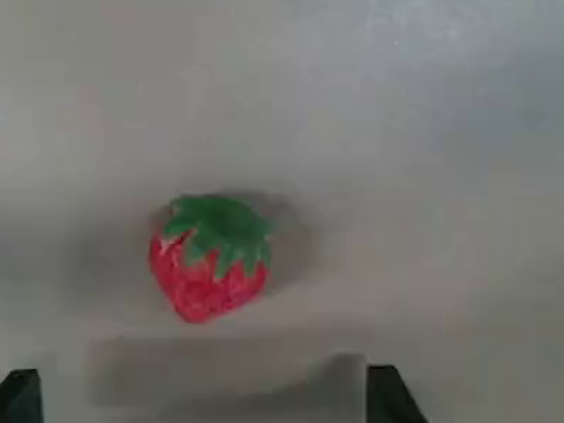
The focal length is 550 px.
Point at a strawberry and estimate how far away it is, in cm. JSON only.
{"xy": [211, 249], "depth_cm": 13.4}
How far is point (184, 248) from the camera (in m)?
0.135
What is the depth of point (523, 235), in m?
0.154
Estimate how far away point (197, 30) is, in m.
0.152
